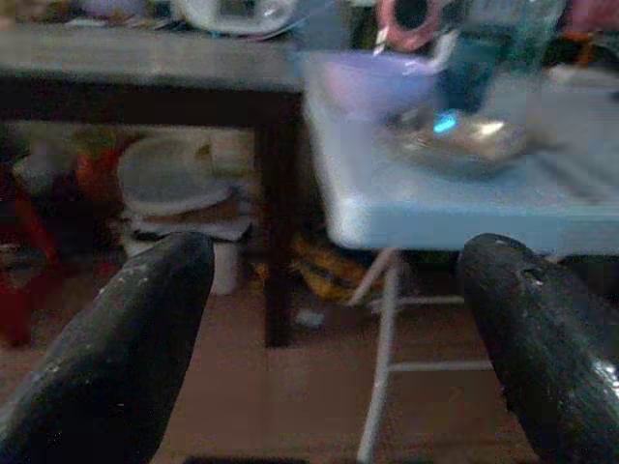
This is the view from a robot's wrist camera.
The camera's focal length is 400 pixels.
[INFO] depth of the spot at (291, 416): 0.89 meters
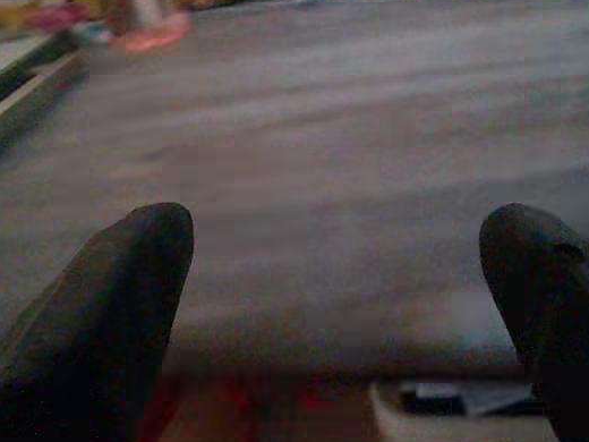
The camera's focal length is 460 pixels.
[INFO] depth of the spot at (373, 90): 0.27 meters
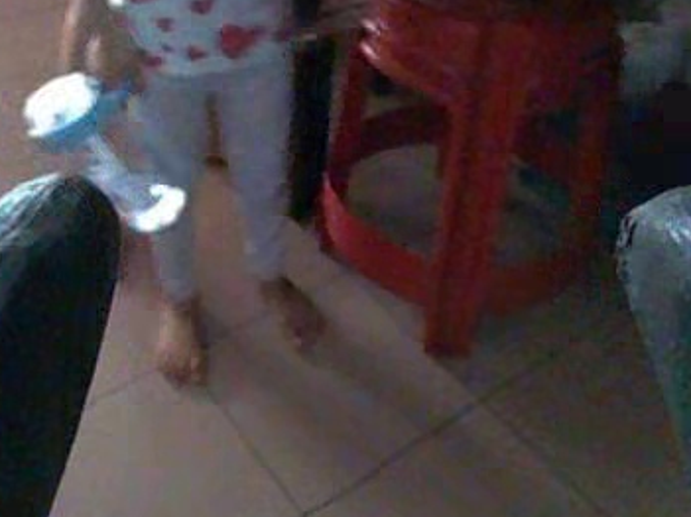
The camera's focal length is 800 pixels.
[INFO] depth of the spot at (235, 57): 0.79 meters
